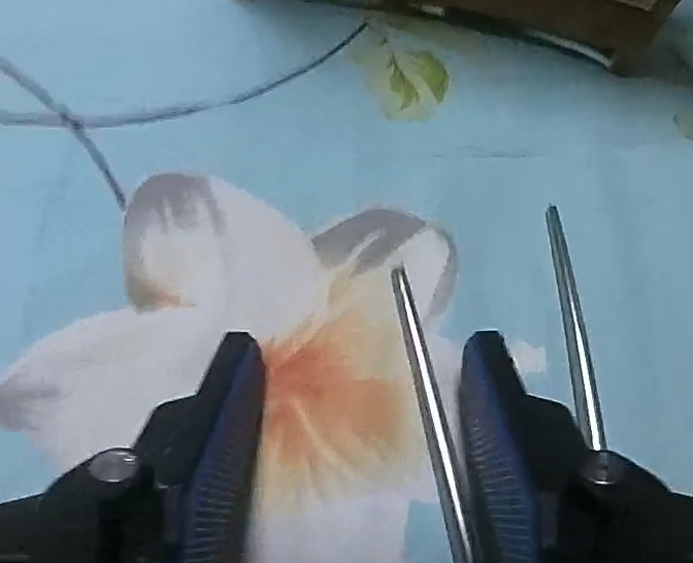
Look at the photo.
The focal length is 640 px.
Question: I want to know how far the spot at pixel column 543, row 83 is from the camera.
Answer: 18.3 centimeters.

Question: From where this photo was taken, how far away is the spot at pixel column 560, row 119?
Answer: 17.8 centimeters.

Question: How far away from the viewer does the spot at pixel column 222, row 105 sit?
Answer: 15.6 centimeters.

Question: What's the distance to the spot at pixel column 193, row 277 from the camera position?
Answer: 13.5 centimeters.

Question: Can you estimate how far the spot at pixel column 222, row 105 is from the spot at pixel column 193, row 277?
Answer: 4.9 centimeters.

Question: What depth would a depth sensor at the camera report for the spot at pixel column 568, row 558?
Answer: 7.1 centimeters.

